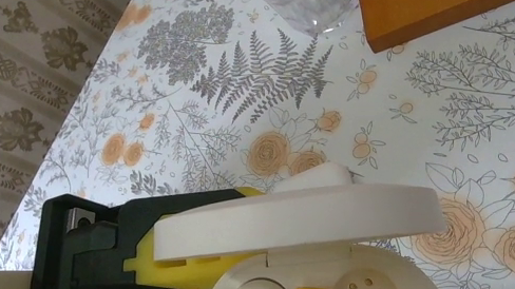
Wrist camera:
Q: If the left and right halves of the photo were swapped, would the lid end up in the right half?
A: No.
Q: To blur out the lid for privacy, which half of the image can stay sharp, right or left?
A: Left.
